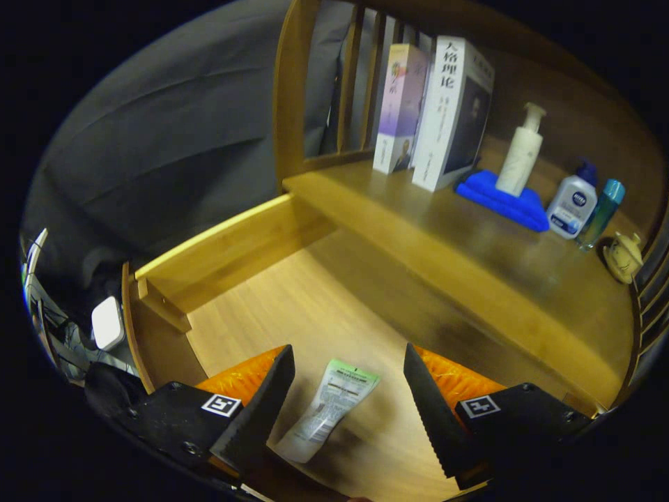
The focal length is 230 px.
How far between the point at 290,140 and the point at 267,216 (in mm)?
106

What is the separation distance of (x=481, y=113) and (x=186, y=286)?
1.456ft

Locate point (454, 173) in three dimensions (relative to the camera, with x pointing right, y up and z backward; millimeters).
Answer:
(156, 120, -257)

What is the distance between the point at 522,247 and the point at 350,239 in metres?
0.229

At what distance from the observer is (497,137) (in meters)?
0.276

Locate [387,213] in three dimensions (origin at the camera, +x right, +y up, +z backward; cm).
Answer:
(5.0, 4.1, -21.2)

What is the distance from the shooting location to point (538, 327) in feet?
0.353

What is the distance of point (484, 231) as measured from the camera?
19.4 cm

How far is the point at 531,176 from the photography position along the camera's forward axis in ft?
0.879

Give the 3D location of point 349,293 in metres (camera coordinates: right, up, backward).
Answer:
(0.017, -0.057, -0.266)

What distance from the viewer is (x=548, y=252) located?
6.75 inches

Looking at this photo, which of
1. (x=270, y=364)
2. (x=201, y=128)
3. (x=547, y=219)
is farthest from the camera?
(x=201, y=128)

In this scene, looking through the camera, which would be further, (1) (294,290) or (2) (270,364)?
(1) (294,290)

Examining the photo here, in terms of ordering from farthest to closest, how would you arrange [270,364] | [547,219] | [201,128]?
[201,128], [547,219], [270,364]

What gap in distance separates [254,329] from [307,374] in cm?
8.1

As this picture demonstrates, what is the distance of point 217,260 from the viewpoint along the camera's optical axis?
0.234 m

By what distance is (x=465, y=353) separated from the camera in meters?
0.199

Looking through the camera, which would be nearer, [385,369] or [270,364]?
[270,364]

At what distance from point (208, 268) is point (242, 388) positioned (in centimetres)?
18.6

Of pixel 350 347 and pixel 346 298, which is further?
pixel 346 298

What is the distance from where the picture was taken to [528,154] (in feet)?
0.629

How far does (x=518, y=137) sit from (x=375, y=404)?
412 millimetres

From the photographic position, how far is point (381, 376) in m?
0.190
